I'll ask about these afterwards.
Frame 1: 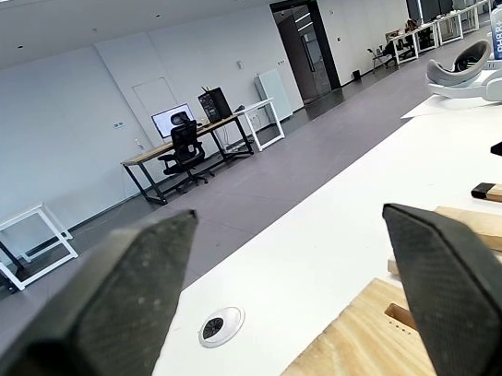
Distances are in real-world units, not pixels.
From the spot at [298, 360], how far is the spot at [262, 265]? roughly 209 mm
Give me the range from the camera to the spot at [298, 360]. roughly 217 mm
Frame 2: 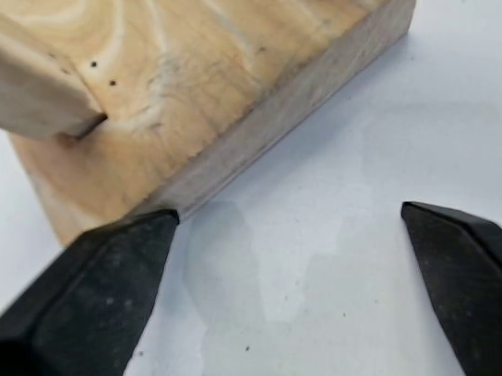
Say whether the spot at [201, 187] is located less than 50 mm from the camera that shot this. no
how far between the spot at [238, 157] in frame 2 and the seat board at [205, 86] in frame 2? roughly 26 mm
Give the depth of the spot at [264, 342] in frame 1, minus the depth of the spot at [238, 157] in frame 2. 191 mm
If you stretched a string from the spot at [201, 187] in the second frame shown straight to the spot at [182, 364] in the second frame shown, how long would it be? roughly 62 mm
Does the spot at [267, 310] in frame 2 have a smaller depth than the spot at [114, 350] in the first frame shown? no
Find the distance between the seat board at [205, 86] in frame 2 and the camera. roughly 89 mm
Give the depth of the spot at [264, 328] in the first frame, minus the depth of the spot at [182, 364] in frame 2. 215 mm
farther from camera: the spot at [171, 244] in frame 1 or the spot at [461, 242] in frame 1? the spot at [171, 244] in frame 1
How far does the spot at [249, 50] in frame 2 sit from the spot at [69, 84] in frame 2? roughly 53 mm
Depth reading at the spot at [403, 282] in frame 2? roughly 88 mm
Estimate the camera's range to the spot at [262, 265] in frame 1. roughly 423 mm
